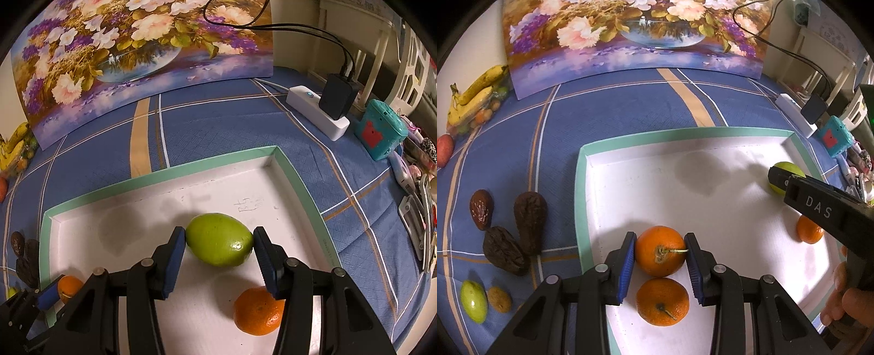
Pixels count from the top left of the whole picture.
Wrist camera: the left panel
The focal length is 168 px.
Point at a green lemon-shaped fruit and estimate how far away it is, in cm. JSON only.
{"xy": [218, 239], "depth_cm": 10.2}
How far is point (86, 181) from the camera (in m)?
0.172
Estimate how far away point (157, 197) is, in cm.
16.2
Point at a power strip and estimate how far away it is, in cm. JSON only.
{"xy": [317, 115], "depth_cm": 21.1}
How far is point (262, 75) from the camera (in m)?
0.301
